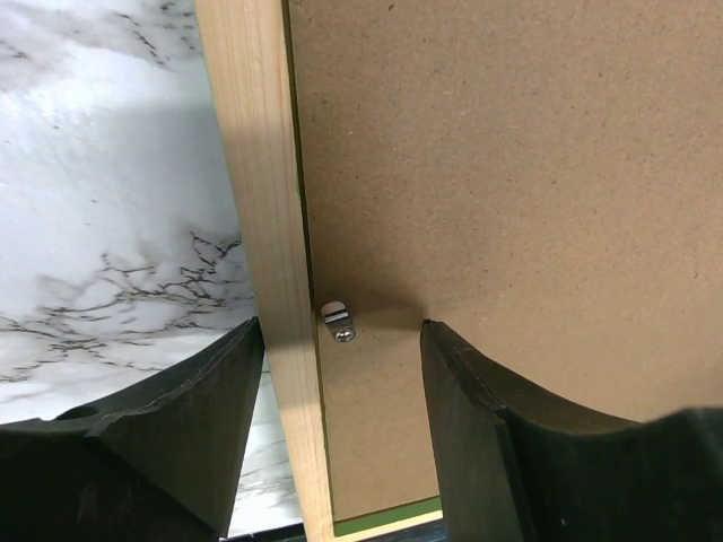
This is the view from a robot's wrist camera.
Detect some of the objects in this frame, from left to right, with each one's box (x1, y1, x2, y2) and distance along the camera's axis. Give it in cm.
wooden frame: [195, 0, 441, 542]; 9.0 cm
small metal screw: [321, 301, 356, 343]; 15.1 cm

